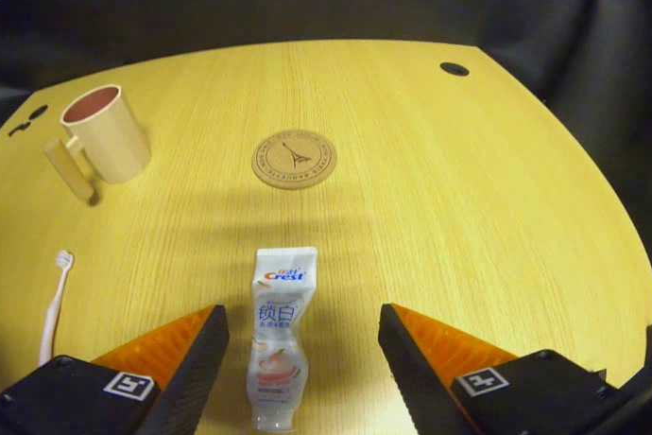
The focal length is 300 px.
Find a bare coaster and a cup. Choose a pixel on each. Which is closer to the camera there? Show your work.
Bare coaster: pixel (294, 158), depth ≈ 34.9 cm
Cup: pixel (105, 134), depth ≈ 27.2 cm
Compare the depths: 27.2 < 34.9
Closer: cup
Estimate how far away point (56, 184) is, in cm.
33.3
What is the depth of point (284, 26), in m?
0.521
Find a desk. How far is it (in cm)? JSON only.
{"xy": [448, 210], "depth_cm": 28.4}
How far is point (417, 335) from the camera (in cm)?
10.7
